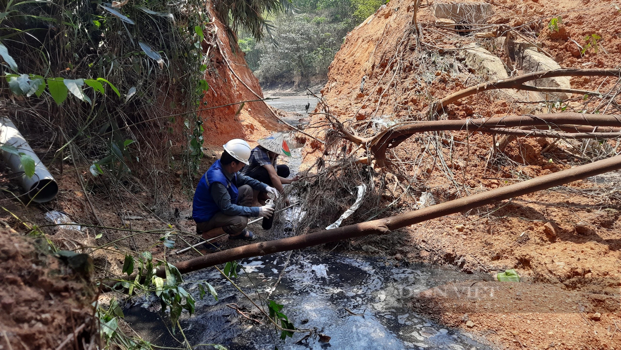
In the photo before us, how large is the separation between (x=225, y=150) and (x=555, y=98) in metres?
4.67

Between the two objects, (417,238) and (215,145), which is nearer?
(417,238)

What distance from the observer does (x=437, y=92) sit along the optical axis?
534 centimetres

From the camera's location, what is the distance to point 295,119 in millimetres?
12219

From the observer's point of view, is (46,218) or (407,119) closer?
(46,218)

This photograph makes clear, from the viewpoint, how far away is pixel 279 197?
14.1 ft

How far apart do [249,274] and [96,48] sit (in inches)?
114

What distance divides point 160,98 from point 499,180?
14.7 feet

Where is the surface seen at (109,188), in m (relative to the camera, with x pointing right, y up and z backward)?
(-2.20, -0.15, -3.96)

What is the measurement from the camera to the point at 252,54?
125ft

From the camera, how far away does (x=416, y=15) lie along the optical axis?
6559 mm

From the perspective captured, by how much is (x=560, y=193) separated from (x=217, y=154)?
18.2ft

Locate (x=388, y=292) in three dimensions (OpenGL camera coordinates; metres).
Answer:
(0.66, -0.98, -3.03)

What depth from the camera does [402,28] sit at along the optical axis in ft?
21.9

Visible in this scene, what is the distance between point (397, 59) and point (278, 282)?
15.1ft

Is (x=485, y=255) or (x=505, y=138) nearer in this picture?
(x=485, y=255)

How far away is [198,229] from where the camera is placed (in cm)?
396

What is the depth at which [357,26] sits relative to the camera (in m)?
10.7

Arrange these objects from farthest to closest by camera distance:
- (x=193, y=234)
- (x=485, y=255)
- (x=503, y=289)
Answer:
(x=485, y=255) > (x=503, y=289) > (x=193, y=234)

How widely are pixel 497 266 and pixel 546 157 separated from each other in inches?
70.5

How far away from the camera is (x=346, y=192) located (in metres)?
4.21

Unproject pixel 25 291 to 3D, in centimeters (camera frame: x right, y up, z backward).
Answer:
(-67, -27, -84)

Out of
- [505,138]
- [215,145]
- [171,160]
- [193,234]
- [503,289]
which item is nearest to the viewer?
[193,234]
